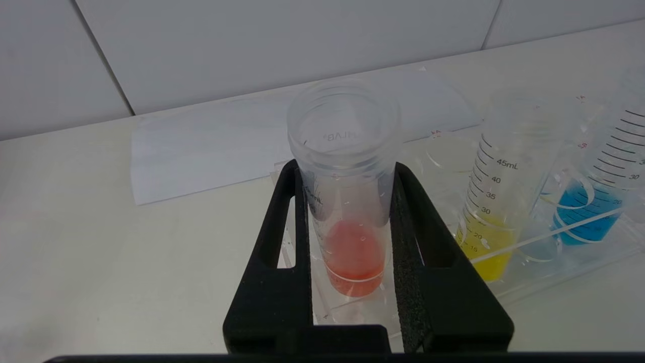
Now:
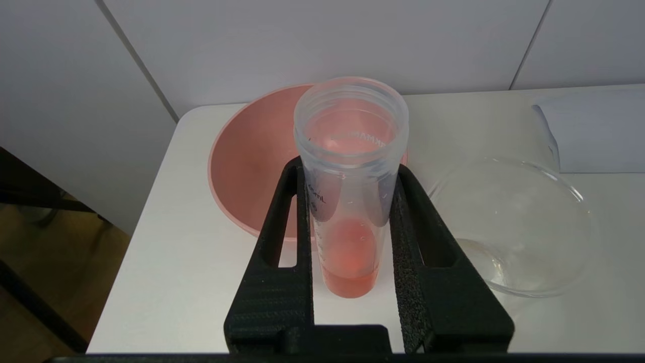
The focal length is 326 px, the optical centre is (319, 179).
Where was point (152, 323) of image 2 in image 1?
out of view
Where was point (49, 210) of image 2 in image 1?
out of view
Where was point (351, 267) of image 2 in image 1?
moved
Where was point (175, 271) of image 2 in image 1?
out of view
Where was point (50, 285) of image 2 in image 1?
out of view
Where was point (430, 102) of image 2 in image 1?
[39, 142]
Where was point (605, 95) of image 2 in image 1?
[236, 105]
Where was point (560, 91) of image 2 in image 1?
[198, 107]
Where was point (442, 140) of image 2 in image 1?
[31, 188]
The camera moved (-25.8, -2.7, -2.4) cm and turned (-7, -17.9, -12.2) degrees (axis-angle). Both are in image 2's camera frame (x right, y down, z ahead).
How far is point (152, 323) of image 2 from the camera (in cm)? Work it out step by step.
In image 1: out of view, so can't triangulate
Estimated depth ~ 26.7 cm
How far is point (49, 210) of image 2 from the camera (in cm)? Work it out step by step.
In image 1: out of view, so can't triangulate
Estimated depth ~ 127.2 cm
